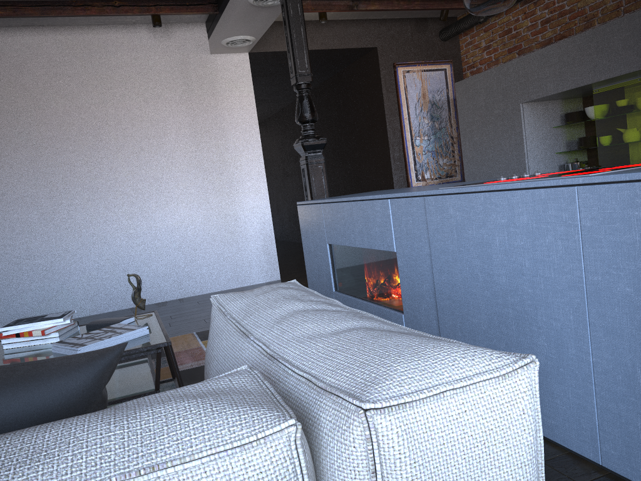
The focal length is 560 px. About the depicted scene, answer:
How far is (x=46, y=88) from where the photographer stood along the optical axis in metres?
5.15

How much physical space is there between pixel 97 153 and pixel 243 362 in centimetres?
483

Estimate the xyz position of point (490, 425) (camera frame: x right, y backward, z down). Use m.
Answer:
(0.21, -0.69, 0.22)

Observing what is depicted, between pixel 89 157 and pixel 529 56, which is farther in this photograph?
pixel 89 157

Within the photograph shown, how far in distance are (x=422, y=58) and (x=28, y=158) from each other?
172 inches

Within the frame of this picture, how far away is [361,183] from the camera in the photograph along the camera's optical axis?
7274 millimetres

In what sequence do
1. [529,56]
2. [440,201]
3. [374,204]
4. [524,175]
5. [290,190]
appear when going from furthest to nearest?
[290,190]
[529,56]
[374,204]
[524,175]
[440,201]

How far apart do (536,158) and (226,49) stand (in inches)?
125

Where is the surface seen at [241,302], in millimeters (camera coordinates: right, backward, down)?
(-198, -1400, 148)

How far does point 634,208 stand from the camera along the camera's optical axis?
1357 millimetres

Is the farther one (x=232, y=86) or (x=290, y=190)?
(x=290, y=190)

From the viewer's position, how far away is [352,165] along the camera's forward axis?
744cm

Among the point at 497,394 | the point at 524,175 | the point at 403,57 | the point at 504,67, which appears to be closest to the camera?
the point at 497,394

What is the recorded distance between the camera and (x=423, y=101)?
21.3 ft

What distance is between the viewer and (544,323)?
5.64 feet

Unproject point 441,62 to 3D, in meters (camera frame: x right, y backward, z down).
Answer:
(1.42, -6.54, -2.14)

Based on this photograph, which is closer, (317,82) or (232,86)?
(232,86)

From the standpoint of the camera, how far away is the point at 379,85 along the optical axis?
641cm

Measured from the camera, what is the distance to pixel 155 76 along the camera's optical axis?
5.48 m

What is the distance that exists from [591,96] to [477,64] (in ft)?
5.64

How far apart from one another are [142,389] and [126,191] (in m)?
3.56

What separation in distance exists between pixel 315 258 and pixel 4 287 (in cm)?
324

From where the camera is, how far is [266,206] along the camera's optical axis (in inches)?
234
